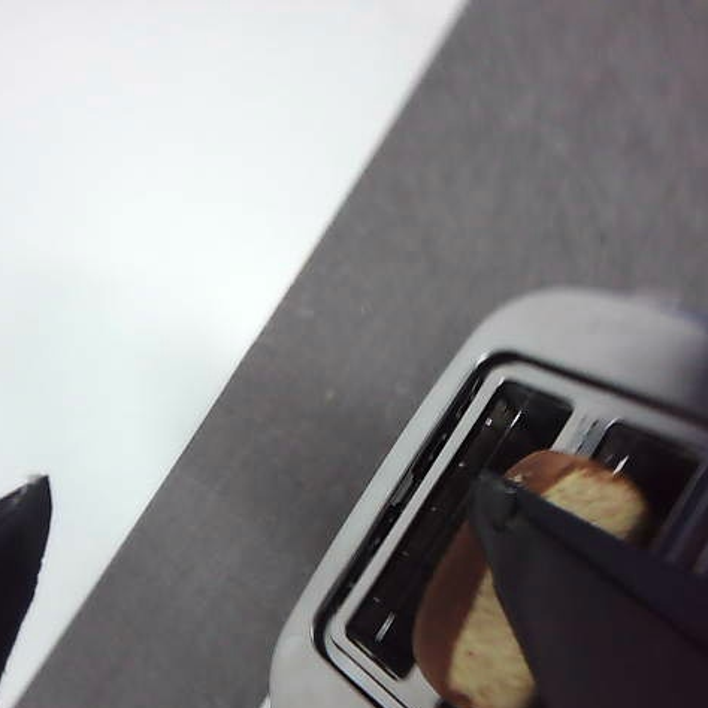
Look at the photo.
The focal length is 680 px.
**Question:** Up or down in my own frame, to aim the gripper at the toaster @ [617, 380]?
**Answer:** down

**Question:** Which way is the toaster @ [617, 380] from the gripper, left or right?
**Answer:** right

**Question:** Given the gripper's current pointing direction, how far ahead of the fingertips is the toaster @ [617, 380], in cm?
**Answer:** 15.4

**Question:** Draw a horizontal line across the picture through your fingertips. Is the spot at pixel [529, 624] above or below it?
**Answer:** below

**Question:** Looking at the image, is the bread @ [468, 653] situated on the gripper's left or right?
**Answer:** right

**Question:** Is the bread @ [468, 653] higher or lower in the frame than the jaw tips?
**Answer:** lower

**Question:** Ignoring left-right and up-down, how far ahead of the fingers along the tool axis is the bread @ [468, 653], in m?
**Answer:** 0.076

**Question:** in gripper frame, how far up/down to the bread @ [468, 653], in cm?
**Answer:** down: 11.2

